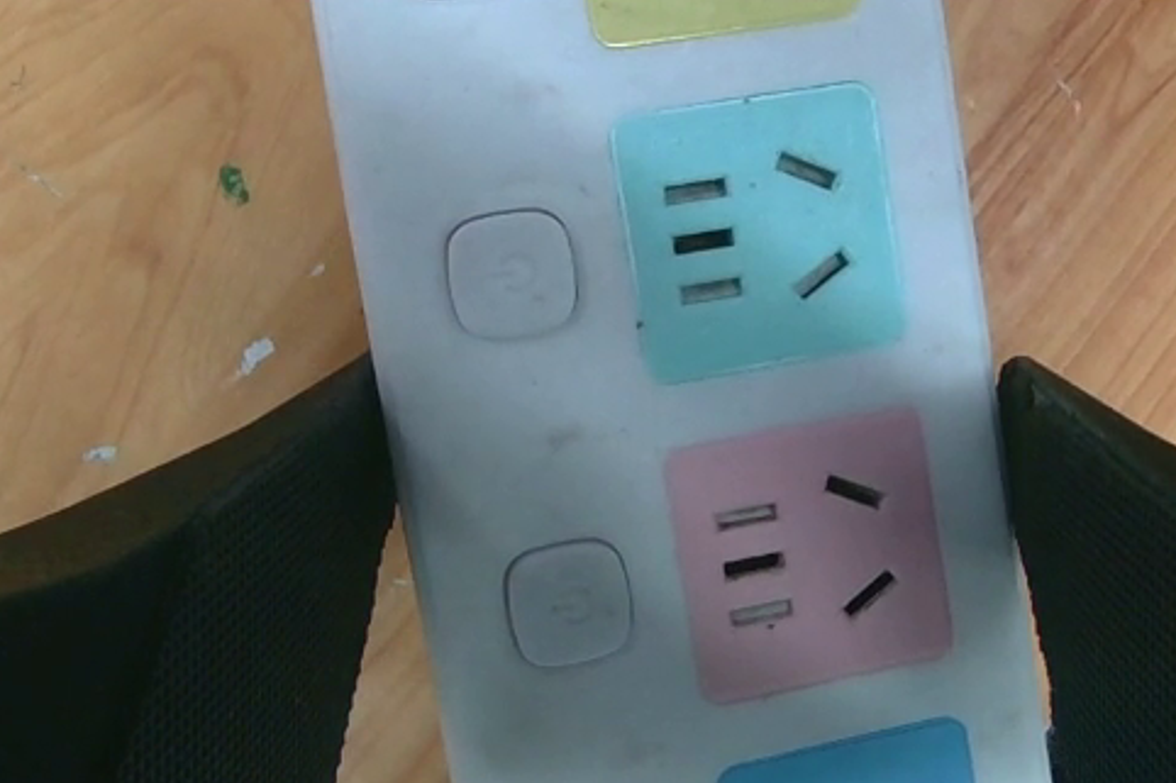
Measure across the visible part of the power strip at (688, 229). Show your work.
Actual size ≈ 7.5 cm
Endpoints: (361, 278), (964, 188)
Size in the image = √((964 − 361)² + (278 − 188)²) = 610 px
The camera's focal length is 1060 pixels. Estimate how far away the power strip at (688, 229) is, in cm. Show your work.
Depth = focal length × actual size ÷ size in the image = 1060 × 7.5 ÷ 610 = 13.0 cm
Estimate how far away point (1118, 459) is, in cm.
10.7
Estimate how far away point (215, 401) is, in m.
0.15
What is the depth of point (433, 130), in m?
0.12
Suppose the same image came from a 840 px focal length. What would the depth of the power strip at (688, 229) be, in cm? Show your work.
Depth = focal length × actual size ÷ size in the image = 840 × 7.5 ÷ 610 = 10.3 cm
